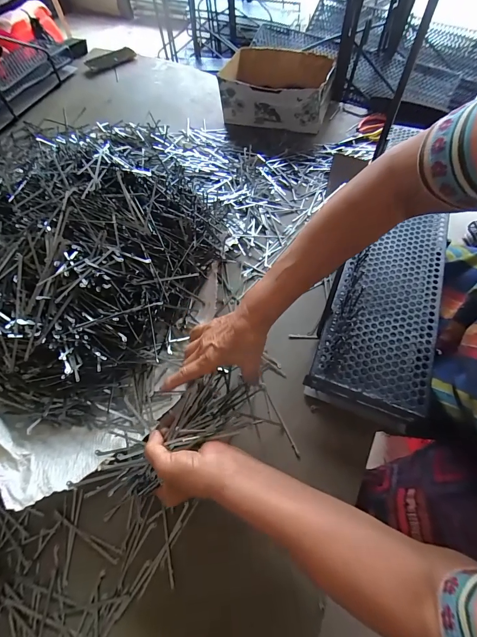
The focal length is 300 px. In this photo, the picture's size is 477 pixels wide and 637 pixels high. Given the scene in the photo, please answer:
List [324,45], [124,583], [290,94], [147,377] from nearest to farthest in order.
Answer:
[124,583] < [147,377] < [290,94] < [324,45]

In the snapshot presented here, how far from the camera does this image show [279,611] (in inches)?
16.46

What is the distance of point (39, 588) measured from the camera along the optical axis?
40.6 centimetres

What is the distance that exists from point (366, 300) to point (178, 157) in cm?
57.4

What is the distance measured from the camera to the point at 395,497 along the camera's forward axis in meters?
0.45

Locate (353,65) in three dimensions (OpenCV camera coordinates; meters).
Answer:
(0.300, -0.658, 0.723)

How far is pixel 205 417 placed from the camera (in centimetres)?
42.1

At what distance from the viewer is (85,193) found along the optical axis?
0.43 meters

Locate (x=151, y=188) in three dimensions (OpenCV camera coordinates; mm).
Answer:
(-146, -223, 494)

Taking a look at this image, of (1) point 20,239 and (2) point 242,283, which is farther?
(2) point 242,283

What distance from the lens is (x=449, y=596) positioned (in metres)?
0.26

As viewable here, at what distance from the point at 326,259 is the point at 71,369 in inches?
14.29

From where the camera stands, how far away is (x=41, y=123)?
2.861 ft

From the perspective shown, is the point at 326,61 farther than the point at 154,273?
Yes

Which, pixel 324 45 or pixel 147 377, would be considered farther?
pixel 324 45

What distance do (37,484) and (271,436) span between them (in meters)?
0.29

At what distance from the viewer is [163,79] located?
93.9cm

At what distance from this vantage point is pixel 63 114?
2.918 feet

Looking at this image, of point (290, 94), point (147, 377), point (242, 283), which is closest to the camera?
point (147, 377)

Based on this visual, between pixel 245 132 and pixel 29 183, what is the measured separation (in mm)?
584

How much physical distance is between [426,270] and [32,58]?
1.70 metres

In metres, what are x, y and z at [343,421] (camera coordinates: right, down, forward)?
(0.159, 0.152, 0.478)

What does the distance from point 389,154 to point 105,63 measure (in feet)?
3.89
